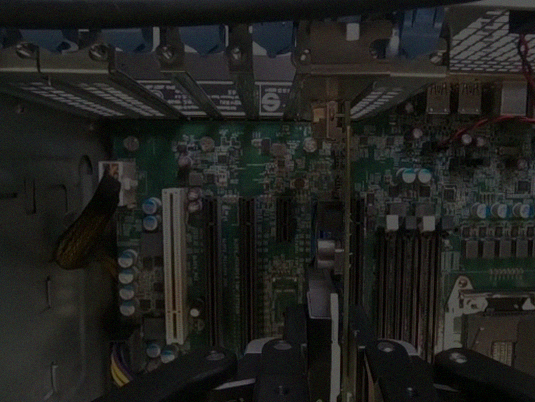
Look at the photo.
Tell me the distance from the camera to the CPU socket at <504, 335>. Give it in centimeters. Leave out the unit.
23.9
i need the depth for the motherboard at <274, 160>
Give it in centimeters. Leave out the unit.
23.6
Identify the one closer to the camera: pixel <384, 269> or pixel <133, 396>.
pixel <133, 396>
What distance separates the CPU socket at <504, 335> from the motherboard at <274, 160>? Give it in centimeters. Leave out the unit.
17.5
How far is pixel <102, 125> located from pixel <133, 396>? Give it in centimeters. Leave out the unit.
18.1
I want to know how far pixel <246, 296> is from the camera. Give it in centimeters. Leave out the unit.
23.2
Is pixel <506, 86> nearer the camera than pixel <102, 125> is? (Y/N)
Y
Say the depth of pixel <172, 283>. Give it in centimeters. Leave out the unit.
22.8
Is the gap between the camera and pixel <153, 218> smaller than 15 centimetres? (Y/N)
N
